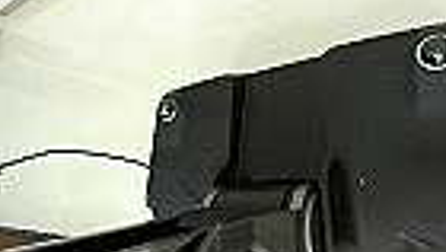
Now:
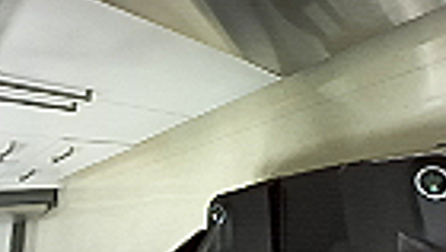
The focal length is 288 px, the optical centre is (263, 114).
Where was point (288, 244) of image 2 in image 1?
[250, 142]
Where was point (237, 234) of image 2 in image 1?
[189, 132]
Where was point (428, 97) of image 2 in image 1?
[419, 6]
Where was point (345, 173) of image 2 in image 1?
[330, 53]
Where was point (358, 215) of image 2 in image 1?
[341, 96]
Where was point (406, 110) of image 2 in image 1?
[393, 20]
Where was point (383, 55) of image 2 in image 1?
out of view
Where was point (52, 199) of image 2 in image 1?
out of view
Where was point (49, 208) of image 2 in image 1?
out of view
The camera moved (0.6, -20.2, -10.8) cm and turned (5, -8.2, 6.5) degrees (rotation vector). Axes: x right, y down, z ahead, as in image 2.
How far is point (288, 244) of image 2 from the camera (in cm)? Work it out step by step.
In image 1: (250, 142)
Lens distortion: small
Without the rotation = (250, 142) rotated by (-5, 8.2, -6.5) degrees = (296, 167)
Disparity in y = 167 − 244 = -77 px
Pixels from centre = 167 − 114 = 53 px
Depth = (focal length × move down − pixels from centre × move ahead) / disparity = (288 × (-20.2) − 53 × (-10.8)) / (-77) = (-5817.6 − (-572.4)) / (-77) = -5245.2 / (-77) = 68.1 cm
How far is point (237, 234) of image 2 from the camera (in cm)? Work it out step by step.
In image 1: (189, 132)
Lens distortion: small
Without the rotation = (189, 132) rotated by (-5, 8.2, -6.5) degrees = (235, 163)
Disparity in y = 163 − 234 = -71 px
Pixels from centre = 163 − 114 = 49 px
Depth = (focal length × move down − pixels from centre × move ahead) / disparity = (288 × (-20.2) − 49 × (-10.8)) / (-71) = (-5817.6 − (-529.2)) / (-71) = -5288.4 / (-71) = 74.5 cm
